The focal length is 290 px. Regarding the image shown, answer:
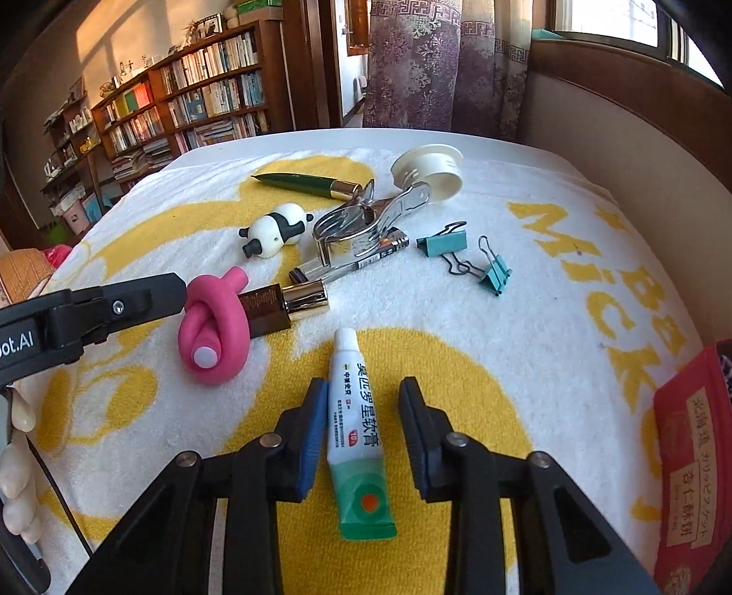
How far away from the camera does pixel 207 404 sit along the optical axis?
119 mm

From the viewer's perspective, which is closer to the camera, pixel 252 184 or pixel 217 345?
pixel 217 345

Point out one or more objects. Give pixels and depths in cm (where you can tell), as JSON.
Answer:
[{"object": "large metal clip", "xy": [368, 224], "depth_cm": 17.1}, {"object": "yellow-and-white towel", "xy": [530, 349], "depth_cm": 13.5}, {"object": "red container", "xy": [693, 451]}, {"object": "green pen", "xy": [303, 182], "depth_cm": 25.0}, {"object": "white spool", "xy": [428, 173], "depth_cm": 19.6}]

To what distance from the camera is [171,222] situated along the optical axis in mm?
248

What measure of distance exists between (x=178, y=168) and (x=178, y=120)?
1.511 meters

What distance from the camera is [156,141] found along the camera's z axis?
132.2cm

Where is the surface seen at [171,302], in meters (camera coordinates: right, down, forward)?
(-0.083, 0.001, 0.102)

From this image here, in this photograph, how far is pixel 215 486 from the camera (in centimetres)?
5.8

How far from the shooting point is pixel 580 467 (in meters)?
0.087

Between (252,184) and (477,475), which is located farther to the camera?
(252,184)

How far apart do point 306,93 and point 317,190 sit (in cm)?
152.0

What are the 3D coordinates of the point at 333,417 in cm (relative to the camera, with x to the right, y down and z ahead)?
(-1.2, 4.7, 10.3)

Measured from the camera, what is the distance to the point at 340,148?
0.348 meters

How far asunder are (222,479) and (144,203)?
1.370 ft

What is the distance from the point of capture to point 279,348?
14.1 centimetres

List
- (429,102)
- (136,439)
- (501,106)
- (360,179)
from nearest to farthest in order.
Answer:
1. (136,439)
2. (360,179)
3. (429,102)
4. (501,106)

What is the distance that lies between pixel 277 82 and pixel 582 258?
63.14 inches

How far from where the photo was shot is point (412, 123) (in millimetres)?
601
